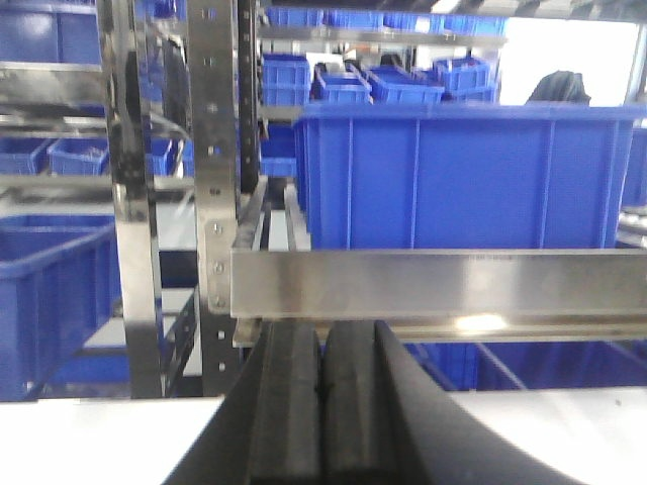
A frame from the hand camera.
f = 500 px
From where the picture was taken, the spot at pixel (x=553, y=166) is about 20.0 in away.
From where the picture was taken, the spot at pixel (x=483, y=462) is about 2.5 in away.
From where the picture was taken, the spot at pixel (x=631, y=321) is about 22.2 in away.
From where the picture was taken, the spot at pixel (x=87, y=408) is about 20.7 in away.
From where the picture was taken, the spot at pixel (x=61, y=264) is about 27.3 in away.
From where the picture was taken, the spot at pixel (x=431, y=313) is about 20.7 in away.
